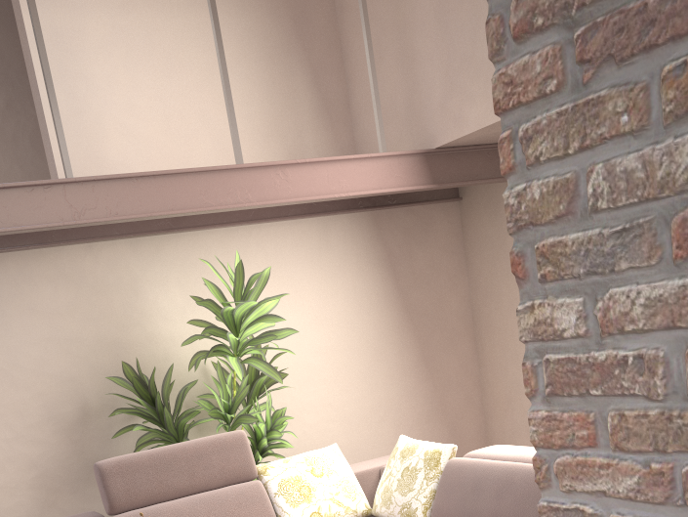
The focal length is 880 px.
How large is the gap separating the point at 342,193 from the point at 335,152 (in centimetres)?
104

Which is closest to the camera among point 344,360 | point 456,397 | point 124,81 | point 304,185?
point 304,185

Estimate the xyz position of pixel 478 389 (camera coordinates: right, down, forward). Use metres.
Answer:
(0.95, 0.89, 6.29)

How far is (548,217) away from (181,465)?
3268 millimetres

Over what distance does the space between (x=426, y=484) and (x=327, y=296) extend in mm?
1920

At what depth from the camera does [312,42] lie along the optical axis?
6.08 meters

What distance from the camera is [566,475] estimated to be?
1.29 m

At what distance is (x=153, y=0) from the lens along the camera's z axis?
18.4ft

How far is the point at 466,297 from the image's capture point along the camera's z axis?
6.32 meters

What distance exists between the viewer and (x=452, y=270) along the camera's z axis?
6.29m

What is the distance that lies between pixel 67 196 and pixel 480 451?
2.26m

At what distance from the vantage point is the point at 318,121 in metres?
6.03

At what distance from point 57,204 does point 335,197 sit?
1468mm

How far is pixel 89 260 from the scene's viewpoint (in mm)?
5082

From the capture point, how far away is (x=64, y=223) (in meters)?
4.32

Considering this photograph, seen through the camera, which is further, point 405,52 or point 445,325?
point 445,325

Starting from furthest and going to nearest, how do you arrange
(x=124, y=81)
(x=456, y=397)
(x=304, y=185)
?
(x=456, y=397) → (x=124, y=81) → (x=304, y=185)

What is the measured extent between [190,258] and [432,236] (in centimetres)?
172

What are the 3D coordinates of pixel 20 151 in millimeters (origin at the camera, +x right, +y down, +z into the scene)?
(-2308, -726, 6793)

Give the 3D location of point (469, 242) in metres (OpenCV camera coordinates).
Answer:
(0.85, -0.09, 6.30)

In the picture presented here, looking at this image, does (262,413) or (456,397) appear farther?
(456,397)

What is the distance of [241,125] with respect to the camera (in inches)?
227
